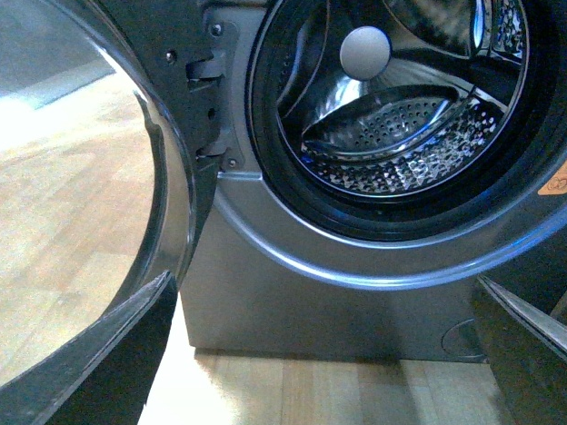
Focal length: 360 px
Using depth, how far is the surface at [146, 29] from the surface at [192, 182]? (Unit: millimeters) Reply in plain English. My estimate is 118 millimeters.
I'm trying to figure out if the surface at [146, 29] or the surface at [544, 396] is closer to the camera. Which? Reply in plain English. The surface at [544, 396] is in front.
For this photo, is the surface at [192, 182] or the surface at [502, 163] closer to the camera? Reply in plain English. The surface at [192, 182], it seems.
